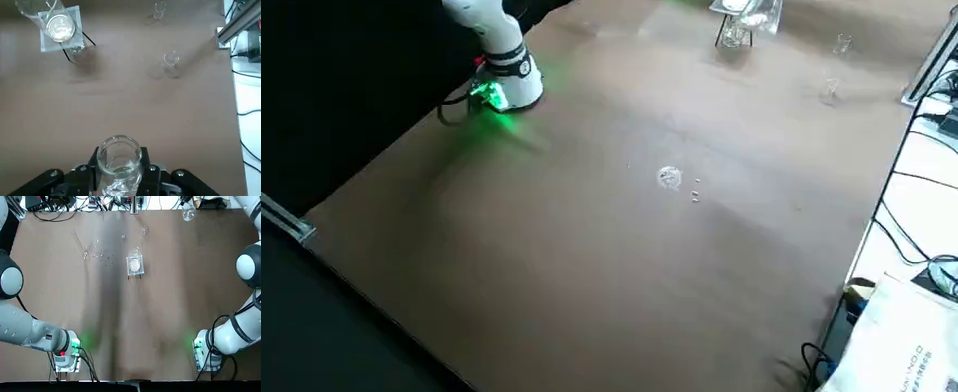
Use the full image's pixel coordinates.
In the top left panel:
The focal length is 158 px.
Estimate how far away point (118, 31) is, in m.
0.59
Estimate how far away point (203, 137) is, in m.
0.55
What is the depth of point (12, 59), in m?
0.59
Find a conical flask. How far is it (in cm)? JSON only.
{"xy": [119, 161], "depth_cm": 13.5}
